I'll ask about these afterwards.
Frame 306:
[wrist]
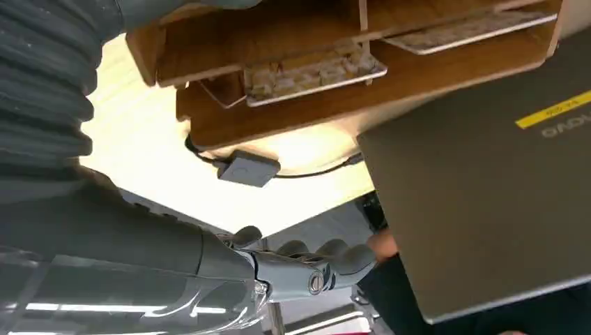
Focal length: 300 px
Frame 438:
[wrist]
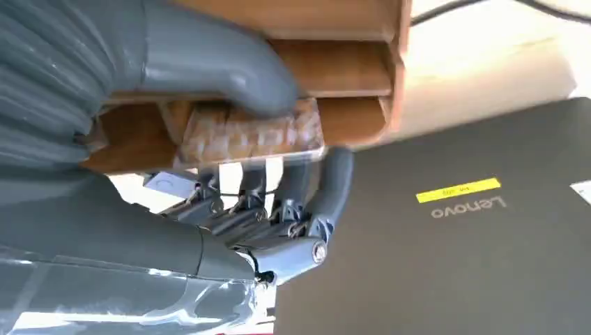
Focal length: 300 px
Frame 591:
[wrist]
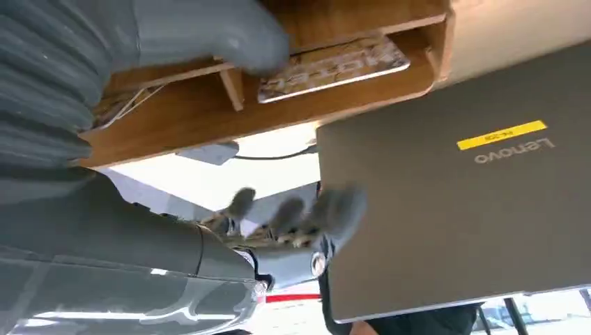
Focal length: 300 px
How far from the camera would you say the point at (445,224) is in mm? approximately 246 mm
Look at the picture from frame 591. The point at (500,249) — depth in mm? approximately 217 mm
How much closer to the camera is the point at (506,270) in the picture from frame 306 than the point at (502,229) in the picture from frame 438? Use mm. 49 mm
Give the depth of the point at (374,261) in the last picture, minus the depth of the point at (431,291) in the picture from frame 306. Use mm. 37 mm
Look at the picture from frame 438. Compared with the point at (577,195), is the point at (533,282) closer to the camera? yep
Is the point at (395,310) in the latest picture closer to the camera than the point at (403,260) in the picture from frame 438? yep
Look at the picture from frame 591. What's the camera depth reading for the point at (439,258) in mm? approximately 229 mm
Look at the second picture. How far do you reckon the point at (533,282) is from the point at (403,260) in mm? approximately 87 mm
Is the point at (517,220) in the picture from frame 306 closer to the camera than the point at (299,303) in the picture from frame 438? yep
